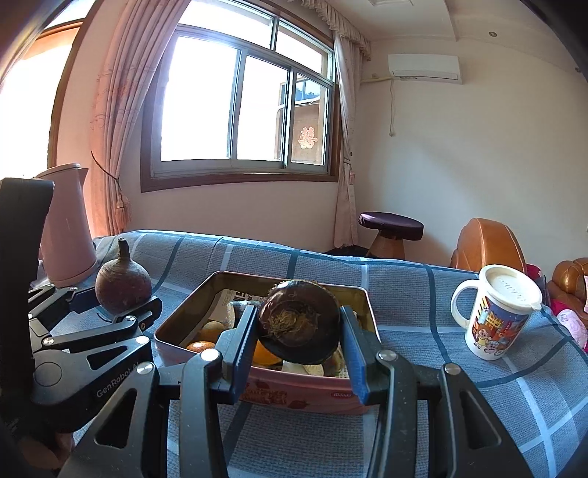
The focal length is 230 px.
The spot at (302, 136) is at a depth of 1.88 meters.
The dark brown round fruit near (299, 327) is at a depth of 0.10 meters.
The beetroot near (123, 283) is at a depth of 0.13 meters.
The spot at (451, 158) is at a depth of 1.72 meters.
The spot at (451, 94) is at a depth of 1.46 meters.
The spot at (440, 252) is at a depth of 2.05 meters.
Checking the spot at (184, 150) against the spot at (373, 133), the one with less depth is the spot at (184, 150).
